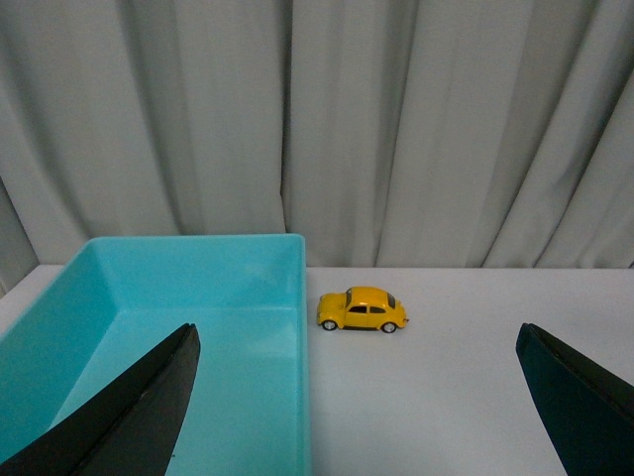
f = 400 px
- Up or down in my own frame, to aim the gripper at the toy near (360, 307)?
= down
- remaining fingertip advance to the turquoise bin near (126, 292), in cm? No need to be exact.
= 30
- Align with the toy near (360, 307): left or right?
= right
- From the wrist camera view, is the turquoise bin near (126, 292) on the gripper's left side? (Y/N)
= Y
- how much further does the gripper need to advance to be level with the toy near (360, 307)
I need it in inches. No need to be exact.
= 11
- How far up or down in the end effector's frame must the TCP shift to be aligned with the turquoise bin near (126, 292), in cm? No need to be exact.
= 22 down
